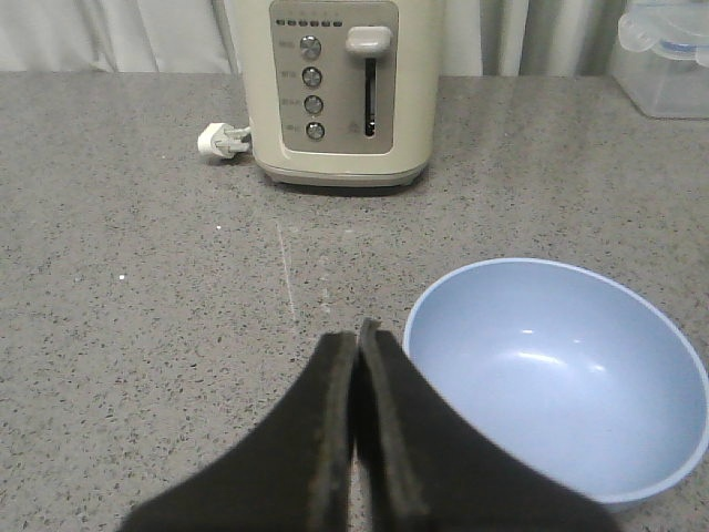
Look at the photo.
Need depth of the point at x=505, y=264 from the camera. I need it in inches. 12
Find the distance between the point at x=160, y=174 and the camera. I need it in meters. 0.48
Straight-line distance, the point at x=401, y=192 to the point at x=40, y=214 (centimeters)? 29
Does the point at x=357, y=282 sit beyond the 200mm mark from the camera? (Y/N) Y
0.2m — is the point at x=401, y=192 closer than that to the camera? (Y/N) N
